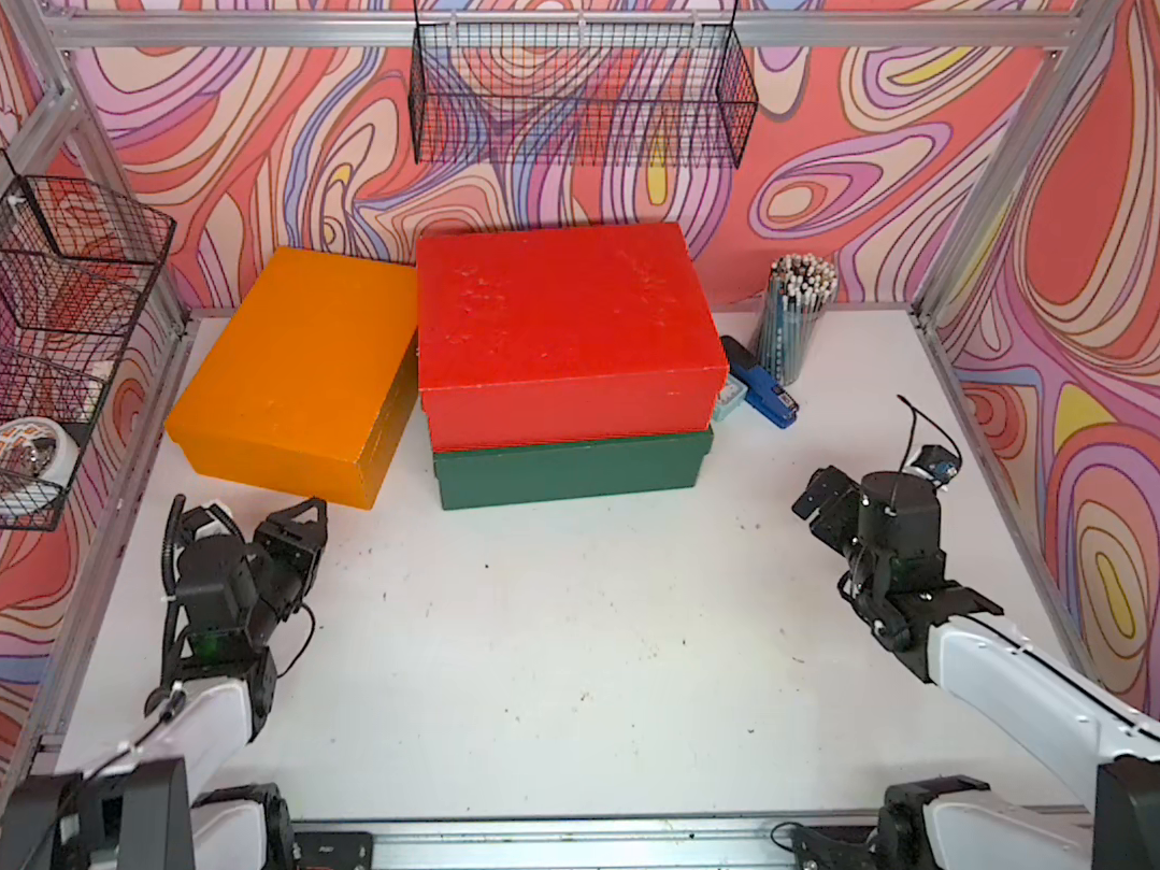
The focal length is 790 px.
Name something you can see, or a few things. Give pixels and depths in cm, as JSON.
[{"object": "red shoebox", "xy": [581, 334], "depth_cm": 89.1}, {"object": "clear cup of pencils", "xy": [801, 286], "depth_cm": 100.7}, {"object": "blue black stapler", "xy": [759, 386], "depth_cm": 109.2}, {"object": "small teal alarm clock", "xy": [733, 393], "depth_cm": 109.3}, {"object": "green shoebox", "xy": [674, 462], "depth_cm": 94.3}, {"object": "patterned bowl in basket", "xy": [15, 470], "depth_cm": 71.1}]
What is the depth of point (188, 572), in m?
0.675
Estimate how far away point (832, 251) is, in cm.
119.2
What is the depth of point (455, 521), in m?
1.004
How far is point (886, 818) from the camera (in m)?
0.681
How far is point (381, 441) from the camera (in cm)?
98.0
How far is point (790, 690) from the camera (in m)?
0.865
